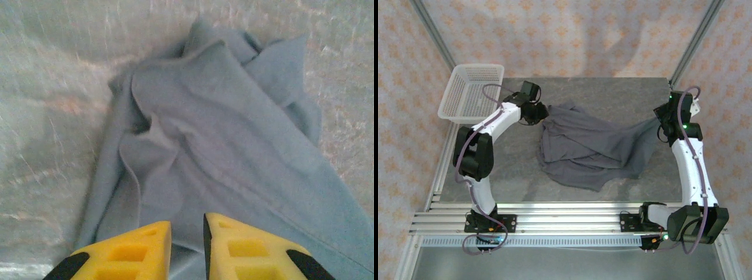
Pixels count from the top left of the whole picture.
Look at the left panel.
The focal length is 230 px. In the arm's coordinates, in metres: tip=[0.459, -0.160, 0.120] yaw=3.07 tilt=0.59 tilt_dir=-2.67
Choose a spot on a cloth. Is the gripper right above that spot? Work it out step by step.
Cloth: at (222, 151)
Going straight down, the gripper lands at: (126, 170)
Gap right in the picture: about 0.089 m
Gap up in the picture: about 0.004 m
Picture right, in the arm's axes = (cos(yaw), sin(yaw)) = (cos(3.07), sin(3.07)) = (-0.997, 0.072)
Picture up, in the arm's axes = (-sin(yaw), cos(yaw)) = (-0.072, -0.997)
Move = gap right * picture right + gap up * picture up = 0.089 * (-0.997, 0.072) + 0.004 * (-0.072, -0.997) = (-0.089, 0.002) m
New position = tip + move = (0.459, -0.160) + (-0.089, 0.002) = (0.370, -0.158) m
Distance to move = sqrt((-0.089)^2 + 0.002^2) = 0.089 m
Lined up (within 0.02 m)? 0.089 >= 0.02, so no
